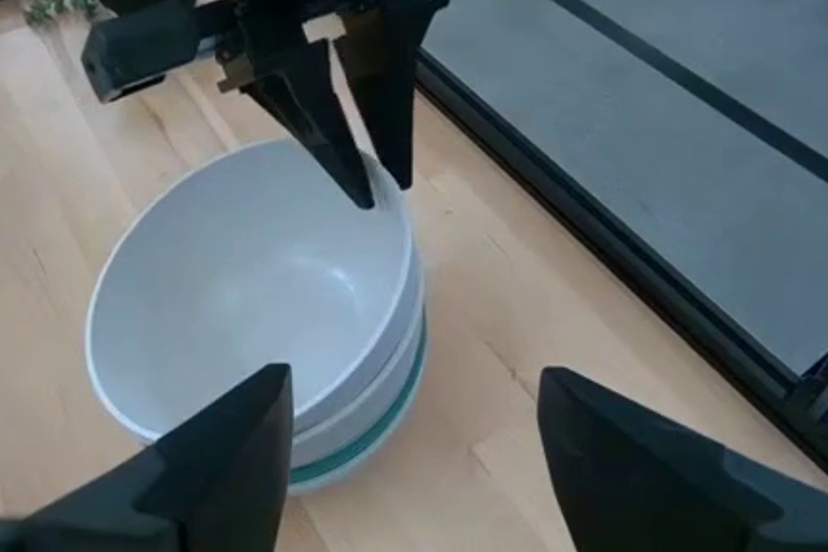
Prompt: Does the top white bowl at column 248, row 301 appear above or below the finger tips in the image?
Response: Above

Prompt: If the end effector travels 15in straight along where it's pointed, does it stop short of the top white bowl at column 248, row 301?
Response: No

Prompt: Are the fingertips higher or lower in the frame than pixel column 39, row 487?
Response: Higher

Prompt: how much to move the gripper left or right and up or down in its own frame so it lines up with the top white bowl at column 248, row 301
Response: Left: 2.6in / down: 2.5in

